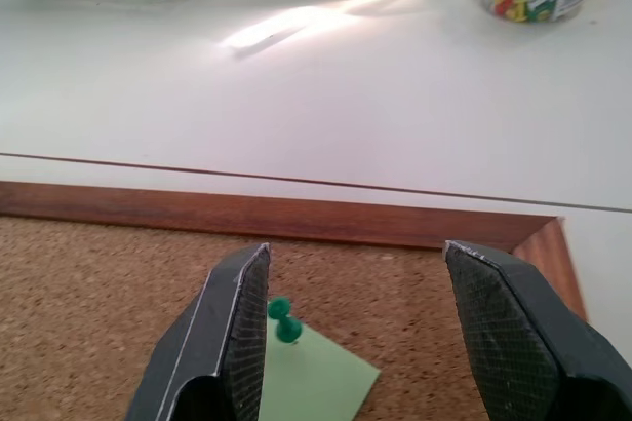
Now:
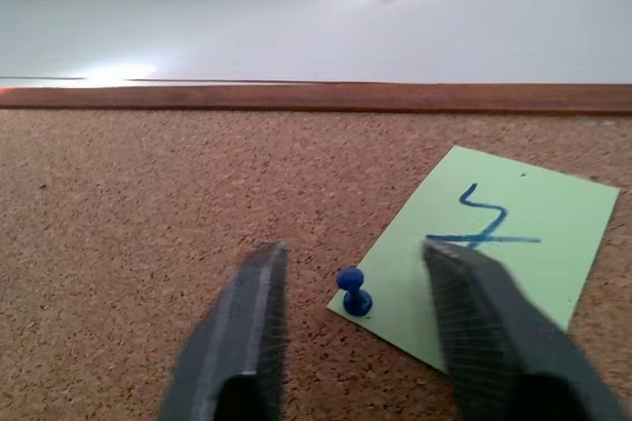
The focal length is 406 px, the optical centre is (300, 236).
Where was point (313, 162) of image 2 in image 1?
[87, 302]
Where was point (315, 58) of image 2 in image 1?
[143, 136]
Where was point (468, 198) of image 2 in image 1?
hidden
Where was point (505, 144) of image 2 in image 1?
[282, 282]
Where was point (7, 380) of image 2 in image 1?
out of view
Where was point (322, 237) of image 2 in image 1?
[65, 415]
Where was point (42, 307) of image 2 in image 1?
out of view
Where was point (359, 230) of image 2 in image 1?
[106, 404]
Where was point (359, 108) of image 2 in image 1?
[155, 224]
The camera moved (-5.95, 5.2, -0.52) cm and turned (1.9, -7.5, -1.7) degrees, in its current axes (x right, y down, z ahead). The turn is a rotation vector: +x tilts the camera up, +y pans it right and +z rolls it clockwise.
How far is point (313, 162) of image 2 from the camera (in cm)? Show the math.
Match in image 1: (87, 302)
Lens distortion: small
Corrected for the turn = (87, 302) rotated by (-1.9, 7.5, 1.7) degrees = (148, 306)
Disparity in x = 148 − 313 = -165 px
Pixels from centre = 148 − 300 = -152 px
Depth = (focal length × move right − pixels from centre × move ahead) / disparity = (406 × (-5.95) − (-152) × (-0.52)) / (-165) = (-2415.7 − 79.04) / (-165) = -2494.74 / (-165) = 15.1 cm
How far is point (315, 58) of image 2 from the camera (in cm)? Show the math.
Match in image 1: (143, 136)
Lens distortion: small
Corrected for the turn = (143, 136) rotated by (-1.9, 7.5, 1.7) degrees = (205, 150)
Disparity in x = 205 − 315 = -110 px
Pixels from centre = 205 − 300 = -95 px
Depth = (focal length × move right − pixels from centre × move ahead) / disparity = (406 × (-5.95) − (-95) × (-0.52)) / (-110) = (-2415.7 − 49.4) / (-110) = -2465.1 / (-110) = 22.4 cm
